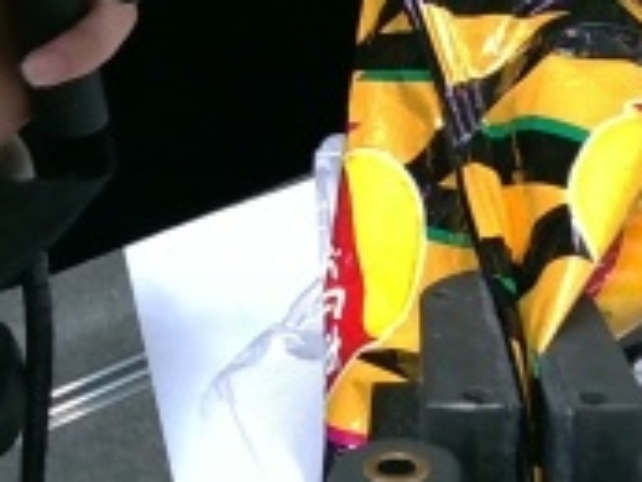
Q1. Depth of pixel (554, 424) from the viewer? [metres]
A1. Somewhere near 0.076 meters.

Q2. What's the spatial distance between pixel (517, 261) and pixel (591, 16)? [metres]
A2. Just about 0.048 meters.

Q3. I'd like the distance from the camera to pixel (168, 9). [metres]
A3. 1.148 meters, roughly.

Q4. What depth would a depth sensor at the camera report for pixel (79, 272)? [metres]
A4. Estimated at 1.693 meters.

